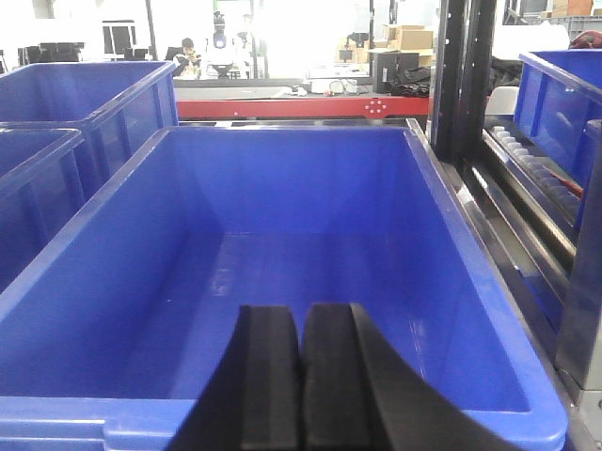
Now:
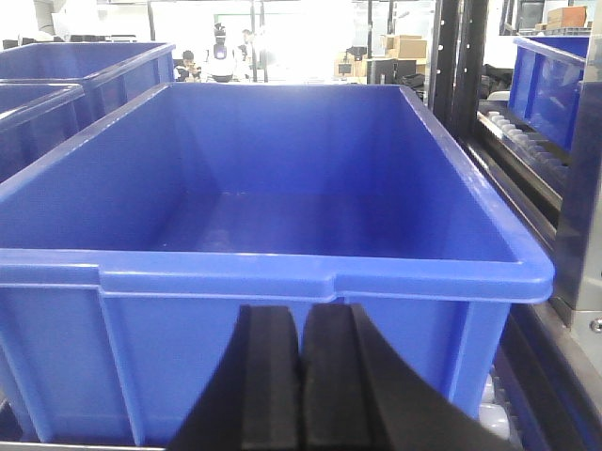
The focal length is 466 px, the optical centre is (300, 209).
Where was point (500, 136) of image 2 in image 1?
[505, 160]
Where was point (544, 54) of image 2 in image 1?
[551, 75]
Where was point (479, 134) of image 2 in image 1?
[483, 155]
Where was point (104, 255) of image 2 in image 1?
[109, 406]
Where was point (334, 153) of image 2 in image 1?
[338, 195]
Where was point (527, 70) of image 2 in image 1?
[533, 87]
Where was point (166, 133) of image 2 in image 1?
[168, 181]
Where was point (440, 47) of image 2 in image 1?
[445, 66]
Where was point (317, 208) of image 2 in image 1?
[321, 251]
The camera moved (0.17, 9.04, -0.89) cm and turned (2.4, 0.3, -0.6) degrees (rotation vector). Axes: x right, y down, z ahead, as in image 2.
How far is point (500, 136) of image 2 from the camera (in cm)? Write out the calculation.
In image 1: (505, 160)
Lens distortion: small
Corrected for the turn = (505, 160) rotated by (-2.4, -0.3, 0.6) degrees = (502, 182)
Parallax in y = 182 - 136 = 46 px
Pixels from centre = 182 - 209 = -27 px
Depth = (focal length × move down - pixels from centre × move ahead) / parallax = (466 × 9.04 - (-27) × (-0.89)) / 46 = (4212.64 - 24.03) / 46 = 4188.61 / 46 = 91.1 cm
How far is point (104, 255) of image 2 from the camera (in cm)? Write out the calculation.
In image 1: (109, 406)
Lens distortion: small
Corrected for the turn = (109, 406) rotated by (-2.4, -0.3, 0.6) degrees = (100, 428)
Parallax in y = 428 - 255 = 173 px
Pixels from centre = 428 - 209 = 219 px
Depth = (focal length × move down - pixels from centre × move ahead) / parallax = (466 × 9.04 - 219 × (-0.89)) / 173 = (4212.64 - (-194.91)) / 173 = 4407.55 / 173 = 25.5 cm
